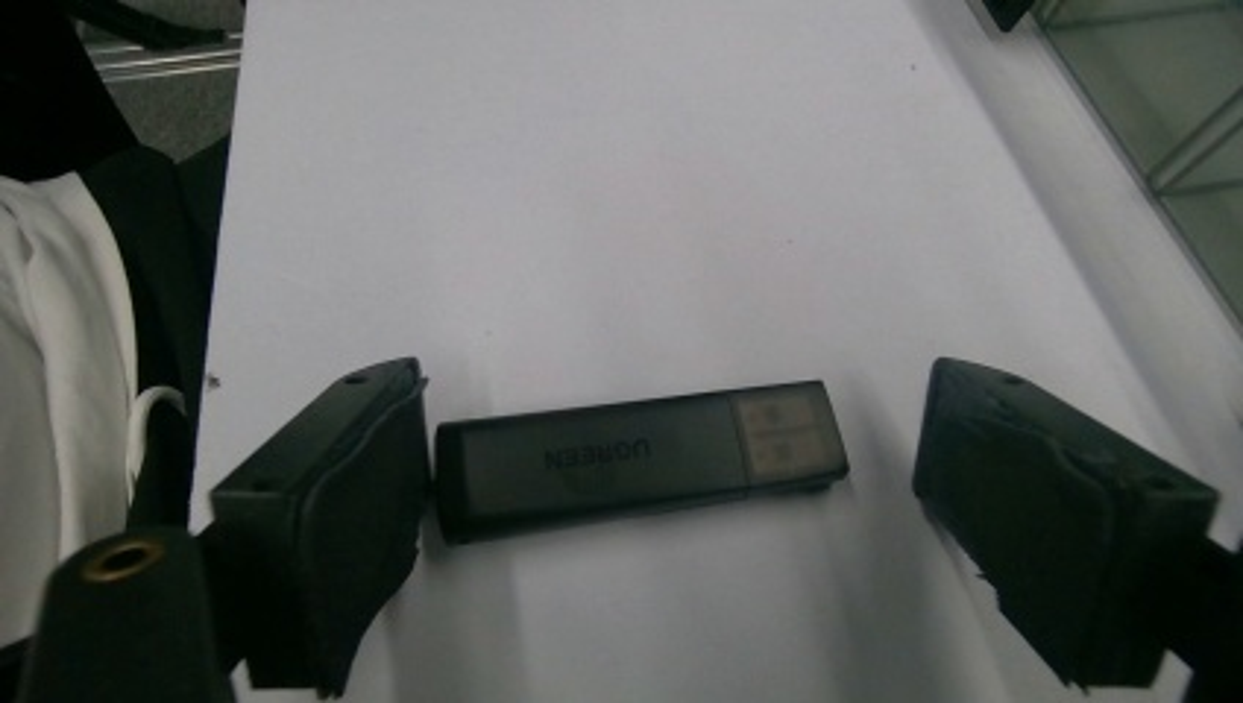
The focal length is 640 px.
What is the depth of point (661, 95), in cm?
13.9
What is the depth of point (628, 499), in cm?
9.3
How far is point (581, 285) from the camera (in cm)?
11.9
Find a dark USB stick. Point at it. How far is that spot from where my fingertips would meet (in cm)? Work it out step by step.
Where the fingertips would meet: at (670, 388), depth ~ 11.2 cm
Dark USB stick: at (640, 458), depth ~ 9.6 cm
Ahead = object depth - fingertip depth = 9.6 - 11.2 = -1.6 cm
Right of the fingertips ~ -0.6 cm
Down from the fingertips ~ 1.0 cm
Distance = sqrt(ahead**2 + right**2 + down**2) = sqrt((-1.6)**2 + (-0.6)**2 + 1.0**2) = 2.0 cm
